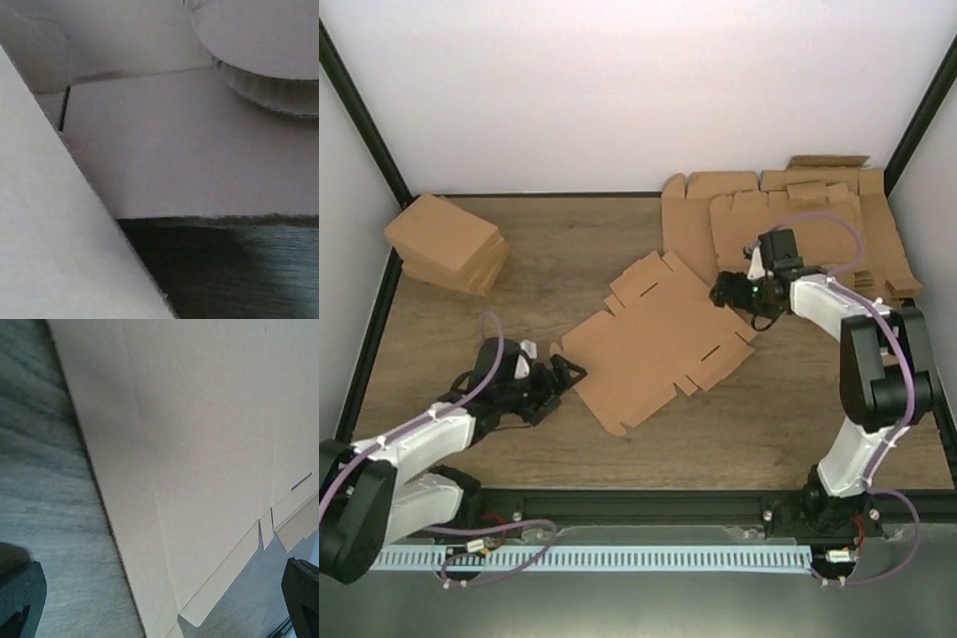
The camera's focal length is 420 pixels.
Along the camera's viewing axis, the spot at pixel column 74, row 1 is 16.9cm out.
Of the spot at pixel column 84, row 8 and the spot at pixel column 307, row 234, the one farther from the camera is the spot at pixel column 84, row 8.
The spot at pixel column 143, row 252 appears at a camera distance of 15.7cm.
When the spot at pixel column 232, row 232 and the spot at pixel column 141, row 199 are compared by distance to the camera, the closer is the spot at pixel column 141, row 199.
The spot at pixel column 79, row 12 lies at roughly 16.8cm from the camera.
